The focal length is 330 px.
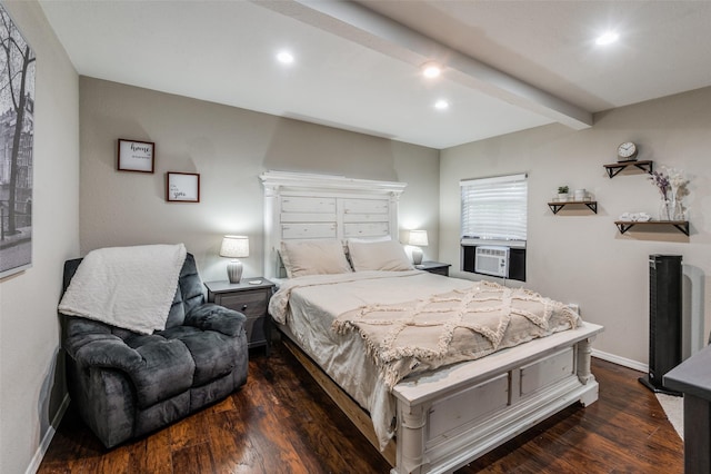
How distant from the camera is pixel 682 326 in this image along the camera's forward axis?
2748mm

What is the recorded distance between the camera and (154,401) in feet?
6.41

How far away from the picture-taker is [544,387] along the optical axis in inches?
85.2

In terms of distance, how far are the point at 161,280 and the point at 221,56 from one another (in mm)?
1698

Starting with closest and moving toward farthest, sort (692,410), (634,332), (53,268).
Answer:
(692,410) → (53,268) → (634,332)

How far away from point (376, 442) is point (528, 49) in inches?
100

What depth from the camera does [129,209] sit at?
2908mm

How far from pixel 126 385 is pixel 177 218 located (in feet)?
5.39

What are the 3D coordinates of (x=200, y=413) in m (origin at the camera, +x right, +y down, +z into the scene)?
(-1.04, 1.18, 2.22)

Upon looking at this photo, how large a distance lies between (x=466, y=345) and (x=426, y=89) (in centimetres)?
211

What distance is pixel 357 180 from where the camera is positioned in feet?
13.5

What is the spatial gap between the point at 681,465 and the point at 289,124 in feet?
13.2

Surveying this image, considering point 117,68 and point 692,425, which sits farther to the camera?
point 117,68

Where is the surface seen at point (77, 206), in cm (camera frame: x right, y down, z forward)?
(-223, -24, 265)

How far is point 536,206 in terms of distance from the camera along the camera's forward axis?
3826 millimetres

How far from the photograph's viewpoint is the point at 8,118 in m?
1.34

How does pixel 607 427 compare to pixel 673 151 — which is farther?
pixel 673 151

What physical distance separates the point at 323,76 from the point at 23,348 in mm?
2437

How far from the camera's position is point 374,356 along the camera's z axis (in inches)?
67.8

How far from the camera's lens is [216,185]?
3305 millimetres

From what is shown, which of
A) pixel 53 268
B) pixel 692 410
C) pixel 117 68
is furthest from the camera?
pixel 117 68

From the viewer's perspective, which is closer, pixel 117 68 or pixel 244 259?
pixel 117 68

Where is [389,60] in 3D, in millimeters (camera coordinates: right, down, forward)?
(239, -1240, 2330)
